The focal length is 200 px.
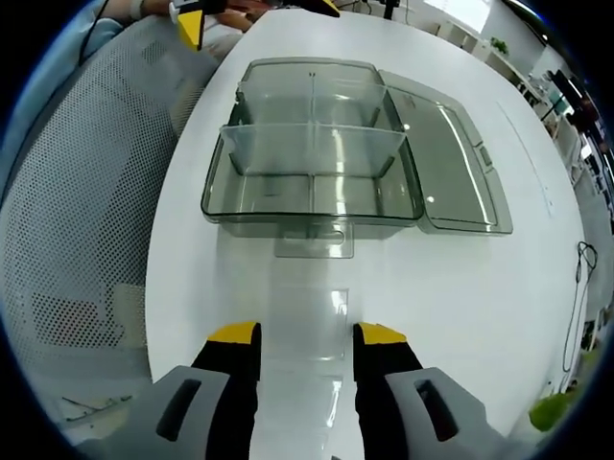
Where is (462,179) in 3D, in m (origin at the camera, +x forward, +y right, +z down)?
(0.126, 0.127, -0.045)

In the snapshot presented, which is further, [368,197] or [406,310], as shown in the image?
[368,197]

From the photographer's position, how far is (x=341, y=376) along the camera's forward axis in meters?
0.112

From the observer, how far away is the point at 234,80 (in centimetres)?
19.2

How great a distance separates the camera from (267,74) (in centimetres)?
14.5

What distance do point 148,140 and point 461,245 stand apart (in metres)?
0.343

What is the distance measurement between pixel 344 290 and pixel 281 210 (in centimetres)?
7.0

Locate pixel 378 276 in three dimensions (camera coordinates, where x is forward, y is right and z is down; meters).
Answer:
(0.131, 0.048, 0.029)

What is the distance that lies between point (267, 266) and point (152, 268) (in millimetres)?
101

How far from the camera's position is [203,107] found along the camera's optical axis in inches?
7.01

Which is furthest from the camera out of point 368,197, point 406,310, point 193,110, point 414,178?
point 193,110

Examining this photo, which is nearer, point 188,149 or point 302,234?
point 302,234

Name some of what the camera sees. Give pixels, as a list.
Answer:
- clear short divider [314,321]
- mesh chair [87,191]
- box [224,201]

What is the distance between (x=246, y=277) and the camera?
13.0 centimetres

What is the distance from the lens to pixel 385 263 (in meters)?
0.134

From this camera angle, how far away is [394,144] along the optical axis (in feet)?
0.358

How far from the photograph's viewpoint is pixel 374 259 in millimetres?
135

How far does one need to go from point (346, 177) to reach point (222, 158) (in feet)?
0.298
